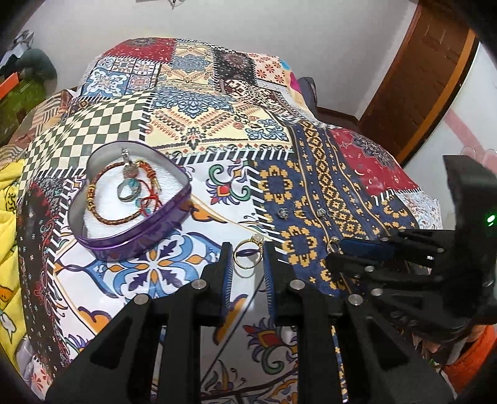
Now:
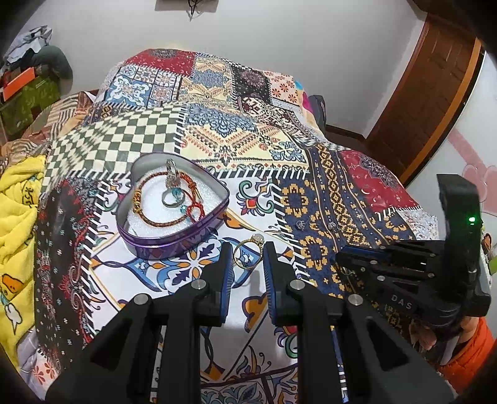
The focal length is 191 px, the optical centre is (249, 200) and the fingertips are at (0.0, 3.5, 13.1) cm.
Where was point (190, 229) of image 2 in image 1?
[144, 225]
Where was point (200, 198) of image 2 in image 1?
[159, 188]
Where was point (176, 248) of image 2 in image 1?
[135, 247]
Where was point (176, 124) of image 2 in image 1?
[143, 109]
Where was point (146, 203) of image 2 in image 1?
[101, 198]
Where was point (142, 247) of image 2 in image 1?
[96, 249]
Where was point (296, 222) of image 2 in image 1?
[278, 210]
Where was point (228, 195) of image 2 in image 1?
[190, 182]
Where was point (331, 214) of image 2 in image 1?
[321, 199]
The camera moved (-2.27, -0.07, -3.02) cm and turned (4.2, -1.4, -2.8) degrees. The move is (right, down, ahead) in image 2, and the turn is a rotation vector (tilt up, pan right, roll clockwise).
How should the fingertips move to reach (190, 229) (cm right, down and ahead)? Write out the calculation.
Match in image 1: (144, 225)
Lens distortion: too large to triangulate
Depth by eye: about 14.0 cm
Right of the camera: about -4.5 cm
Down from the camera: about 2.2 cm
From the fingertips = (right, down, depth) - fingertips = (-4.5, 2.2, 14.0) - (0.0, 3.5, 13.1) = (-4.5, -1.3, 0.9) cm
Would the fingertips close on that exact spot? maybe
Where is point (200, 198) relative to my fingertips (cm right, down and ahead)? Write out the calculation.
Match in image 1: (159, 188)
Lens distortion: too large to triangulate
Depth by eye: about 16.9 cm
Right of the camera = (x - centre x) * depth / focal length = (200 - 249) * 16.9 / 191 = -4.3 cm
Down from the camera = (y - centre y) * depth / focal length = (198 - 200) * 16.9 / 191 = -0.2 cm
From the fingertips = (right, down, depth) - fingertips = (-4.3, -0.2, 16.9) - (0.0, 3.5, 13.1) = (-4.3, -3.7, 3.8) cm
Would the fingertips close on that exact spot? no
